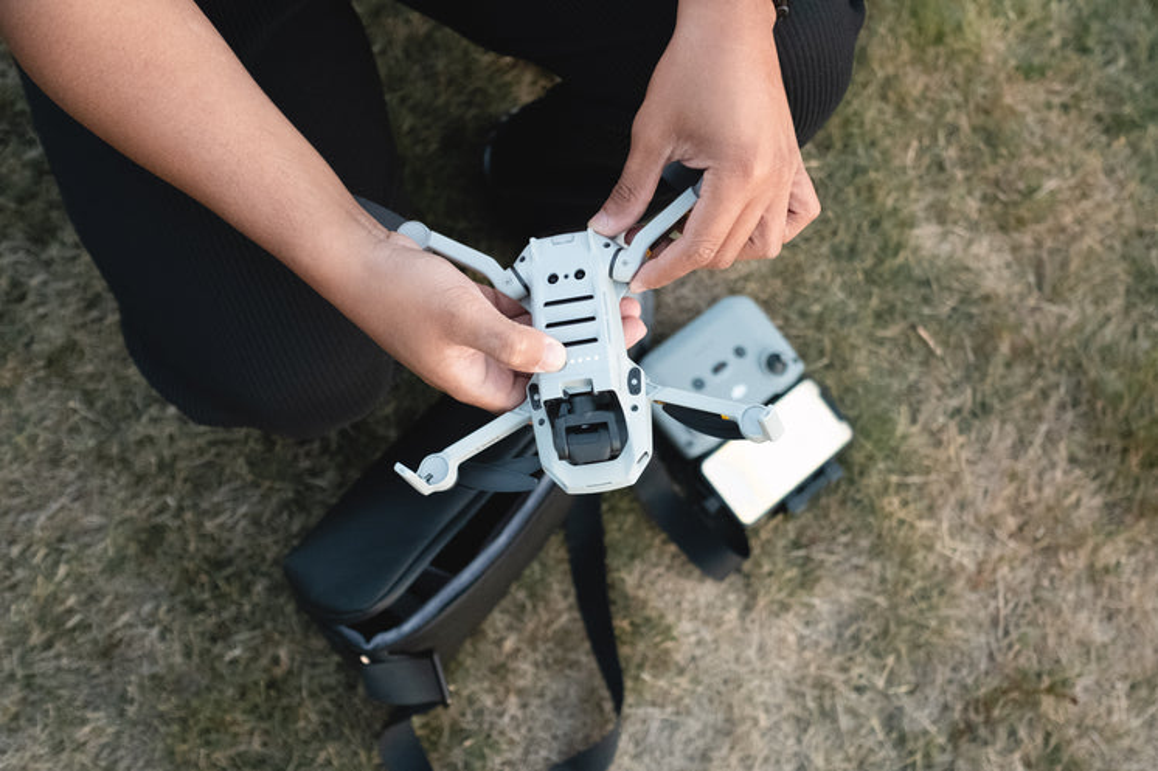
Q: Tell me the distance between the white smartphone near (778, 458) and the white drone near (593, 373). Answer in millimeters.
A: 389
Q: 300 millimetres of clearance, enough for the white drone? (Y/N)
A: Y.
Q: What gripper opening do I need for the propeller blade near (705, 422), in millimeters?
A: 12
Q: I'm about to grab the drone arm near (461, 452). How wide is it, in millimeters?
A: 12
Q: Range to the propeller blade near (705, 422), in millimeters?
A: 723
